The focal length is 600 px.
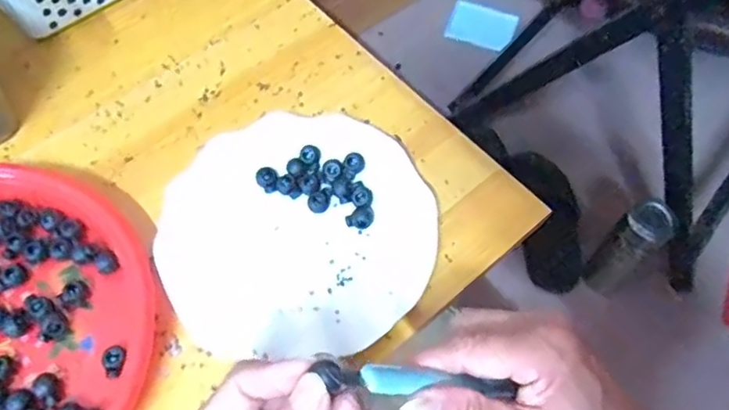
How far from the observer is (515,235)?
1.398 ft

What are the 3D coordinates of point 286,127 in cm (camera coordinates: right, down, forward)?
(-5.8, -5.8, 44.9)

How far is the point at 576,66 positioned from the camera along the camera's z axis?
104.9 centimetres

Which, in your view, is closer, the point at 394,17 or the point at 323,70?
the point at 323,70

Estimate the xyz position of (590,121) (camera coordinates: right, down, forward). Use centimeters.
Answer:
(41.3, -15.2, 109.1)

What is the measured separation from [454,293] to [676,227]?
51.9cm

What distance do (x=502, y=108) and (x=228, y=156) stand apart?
87.4 cm

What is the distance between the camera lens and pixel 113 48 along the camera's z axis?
0.513 metres

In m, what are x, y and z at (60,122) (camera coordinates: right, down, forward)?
(-0.242, -0.066, 0.476)

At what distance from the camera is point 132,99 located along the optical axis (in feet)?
1.596

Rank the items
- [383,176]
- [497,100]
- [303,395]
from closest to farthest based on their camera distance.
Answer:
[303,395]
[383,176]
[497,100]

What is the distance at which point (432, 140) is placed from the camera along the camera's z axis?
18.40 inches

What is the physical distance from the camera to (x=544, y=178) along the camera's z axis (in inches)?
42.98

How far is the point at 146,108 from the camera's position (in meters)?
0.483

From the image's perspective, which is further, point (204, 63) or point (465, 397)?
point (204, 63)

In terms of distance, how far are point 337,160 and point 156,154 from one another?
14.3cm

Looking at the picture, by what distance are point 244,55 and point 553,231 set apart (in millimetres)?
754

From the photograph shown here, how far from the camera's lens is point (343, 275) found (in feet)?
1.342

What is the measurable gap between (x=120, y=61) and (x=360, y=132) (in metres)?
0.222

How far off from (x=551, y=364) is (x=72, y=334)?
29.6 cm

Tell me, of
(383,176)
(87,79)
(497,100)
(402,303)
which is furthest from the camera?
(497,100)

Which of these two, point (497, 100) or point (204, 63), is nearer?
point (204, 63)

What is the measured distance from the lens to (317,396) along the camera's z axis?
0.258 m
